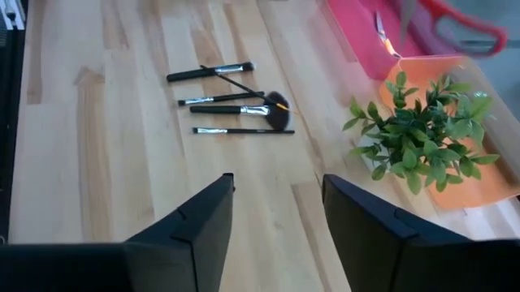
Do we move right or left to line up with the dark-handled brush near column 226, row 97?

left

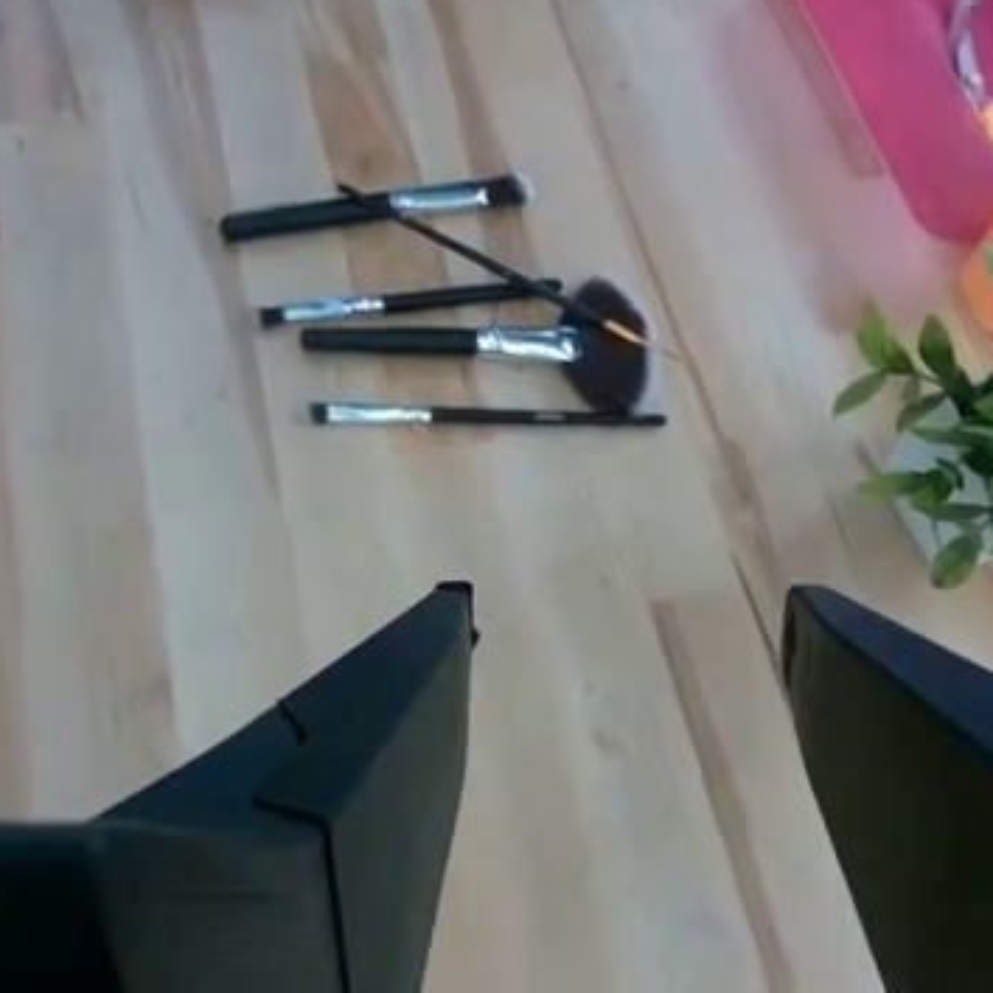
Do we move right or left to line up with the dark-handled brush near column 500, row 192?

left

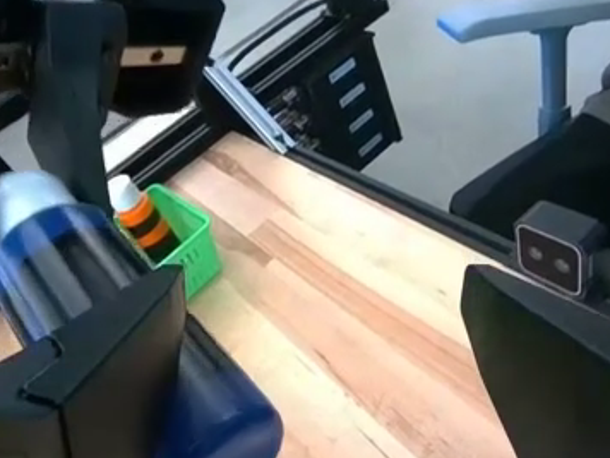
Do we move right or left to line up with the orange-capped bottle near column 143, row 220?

left

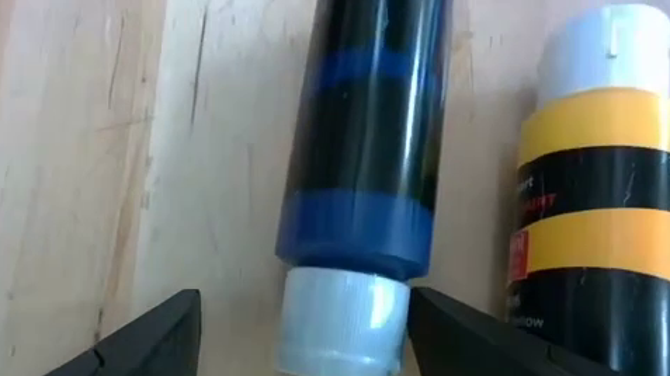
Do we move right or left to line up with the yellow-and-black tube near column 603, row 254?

right

